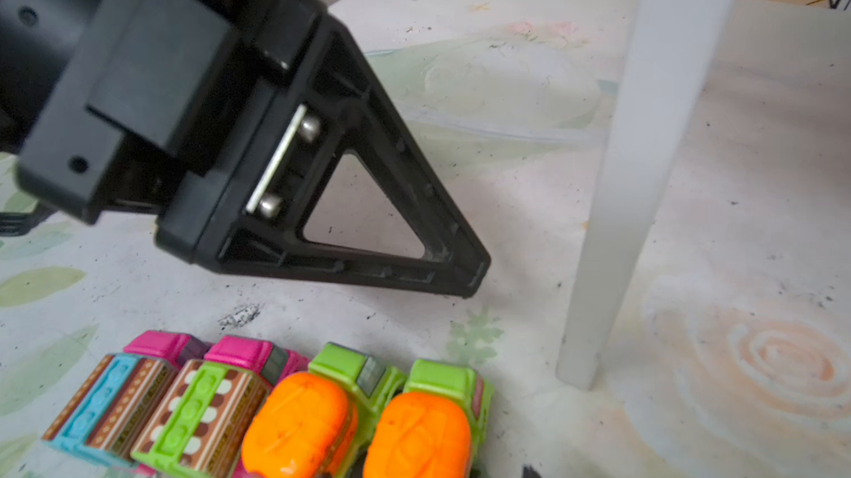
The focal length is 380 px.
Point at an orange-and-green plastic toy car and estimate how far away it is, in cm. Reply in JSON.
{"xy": [431, 430], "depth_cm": 9.7}
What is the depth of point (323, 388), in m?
0.109
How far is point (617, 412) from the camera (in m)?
0.130
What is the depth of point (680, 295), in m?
0.155
